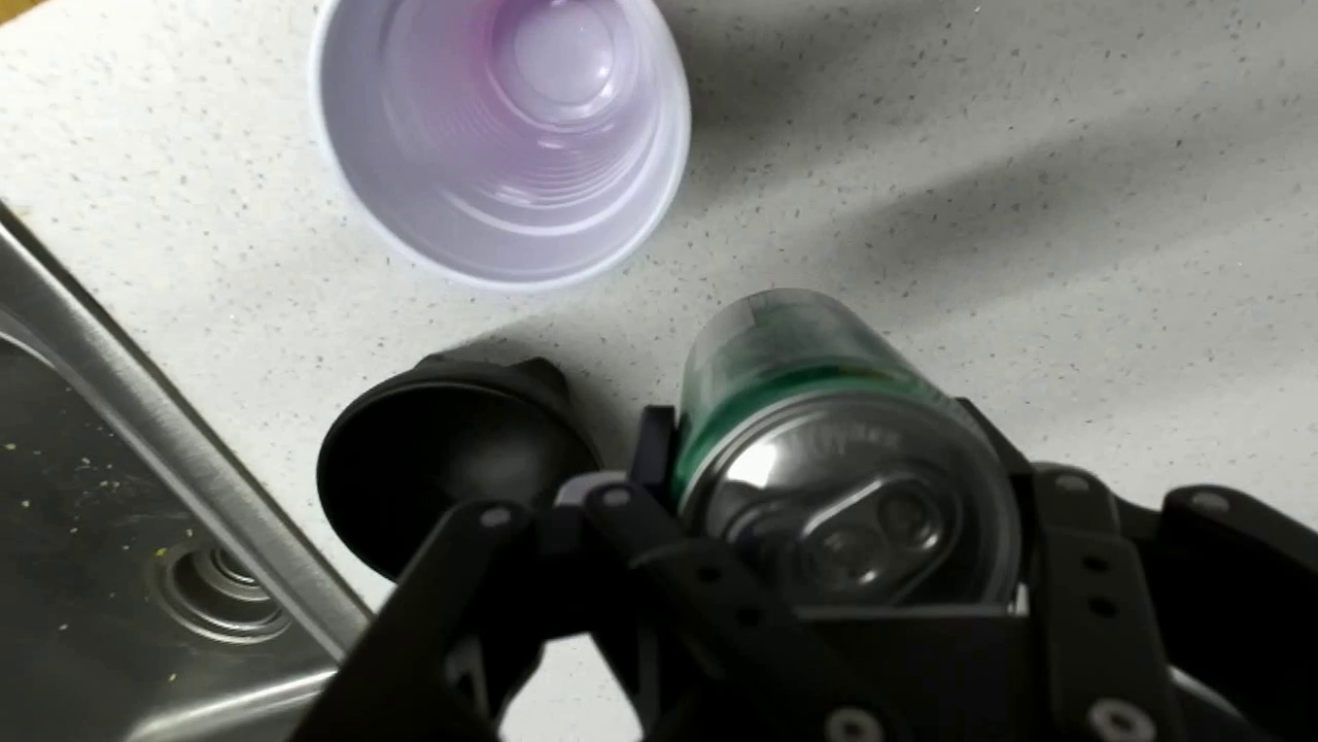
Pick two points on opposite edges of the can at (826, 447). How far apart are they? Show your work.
True span ~ 5.0 cm
Endpoints: (679, 447), (991, 447)
Span in the image = 991 - 679 = 312 px
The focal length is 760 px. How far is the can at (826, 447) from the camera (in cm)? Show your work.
Distance = focal length * true span / span in the image = 760 * 5.0 / 312 = 12.2 cm
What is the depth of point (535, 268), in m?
0.208
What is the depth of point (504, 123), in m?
0.257
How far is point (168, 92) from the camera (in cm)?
29.4
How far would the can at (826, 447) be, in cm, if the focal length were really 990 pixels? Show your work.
Distance = focal length * true span / span in the image = 990 * 5.0 / 312 = 15.9 cm
